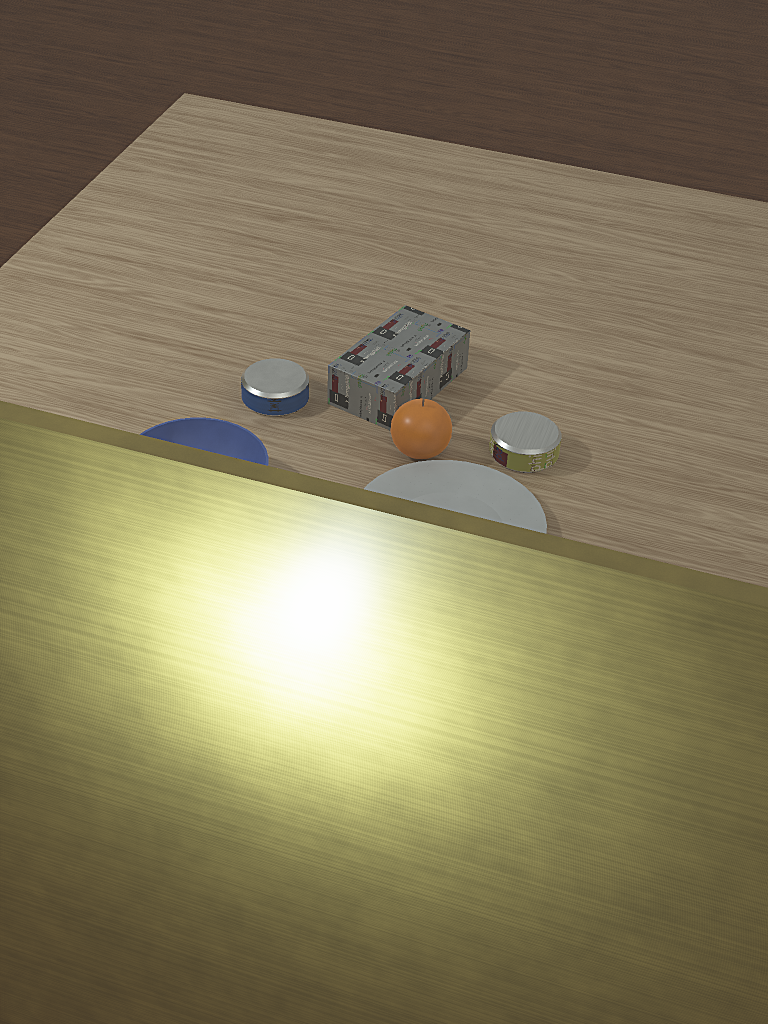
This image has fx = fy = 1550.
The spot at pixel column 367, row 74 has a depth from the camera of 4.31 m.
Along the camera's viewing axis, the can located at column 525, row 442 is 1.85 m out.
distance from the can located at column 525, row 442 to the box located at column 397, row 365 is roughly 0.19 m
